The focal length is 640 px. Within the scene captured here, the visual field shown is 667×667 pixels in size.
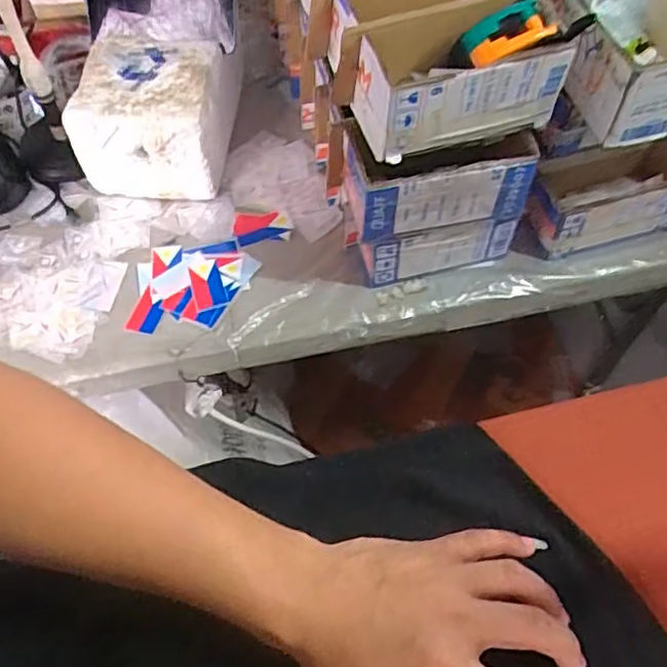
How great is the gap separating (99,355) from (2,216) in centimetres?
23.8

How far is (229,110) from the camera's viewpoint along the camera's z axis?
0.755 meters

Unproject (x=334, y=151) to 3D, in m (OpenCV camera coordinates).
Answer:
(0.000, -0.169, 0.593)

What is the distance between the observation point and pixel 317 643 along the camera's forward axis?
32.7 centimetres

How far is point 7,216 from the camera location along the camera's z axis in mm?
726

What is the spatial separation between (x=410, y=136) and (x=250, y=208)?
0.852 feet

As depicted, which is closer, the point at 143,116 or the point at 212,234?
the point at 143,116

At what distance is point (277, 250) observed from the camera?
694mm

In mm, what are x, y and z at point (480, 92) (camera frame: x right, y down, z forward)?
(114, -187, 496)

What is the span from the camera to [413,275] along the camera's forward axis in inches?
26.02

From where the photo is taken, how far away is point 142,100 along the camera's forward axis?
662mm

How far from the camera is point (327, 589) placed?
13.26 inches

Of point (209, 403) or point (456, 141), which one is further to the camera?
point (209, 403)

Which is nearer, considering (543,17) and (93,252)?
(543,17)

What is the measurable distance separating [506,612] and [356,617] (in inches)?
3.17

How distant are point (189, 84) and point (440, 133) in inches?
11.92

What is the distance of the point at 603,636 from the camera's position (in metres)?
0.359

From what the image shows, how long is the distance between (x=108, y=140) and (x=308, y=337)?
0.290 m

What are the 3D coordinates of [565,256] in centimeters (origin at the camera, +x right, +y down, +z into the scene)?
(24.5, -8.2, 67.4)

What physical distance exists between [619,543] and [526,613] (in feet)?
0.321

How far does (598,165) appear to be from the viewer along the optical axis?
0.686m

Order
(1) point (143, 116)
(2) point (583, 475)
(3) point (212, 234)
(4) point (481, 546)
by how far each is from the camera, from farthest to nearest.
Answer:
(3) point (212, 234) → (1) point (143, 116) → (2) point (583, 475) → (4) point (481, 546)

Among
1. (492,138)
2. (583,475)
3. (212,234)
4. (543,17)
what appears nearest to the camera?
(583,475)
